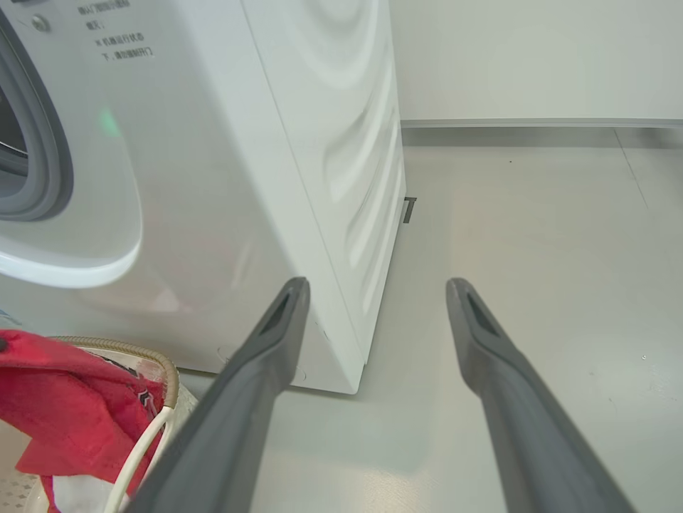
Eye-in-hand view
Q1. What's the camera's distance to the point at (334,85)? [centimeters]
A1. 33.7 centimeters

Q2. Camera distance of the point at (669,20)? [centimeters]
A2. 57.2 centimeters

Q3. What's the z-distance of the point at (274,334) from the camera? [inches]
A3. 3.3 inches

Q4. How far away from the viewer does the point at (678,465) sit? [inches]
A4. 13.7 inches

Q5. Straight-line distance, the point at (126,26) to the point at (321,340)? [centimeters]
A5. 27.9 centimeters

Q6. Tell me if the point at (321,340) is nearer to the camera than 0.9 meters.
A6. Yes

